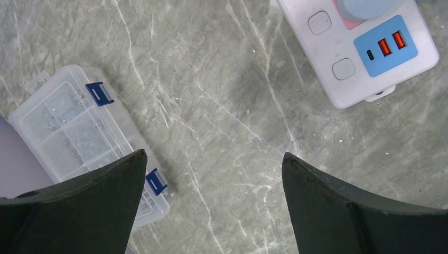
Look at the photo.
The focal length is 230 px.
1. would 0.06 m of forward travel leave the gripper short of the white power strip
Return JSON.
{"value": true}
2. Must the jaws be moved left so they line up with the white power strip? Return JSON.
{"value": false}
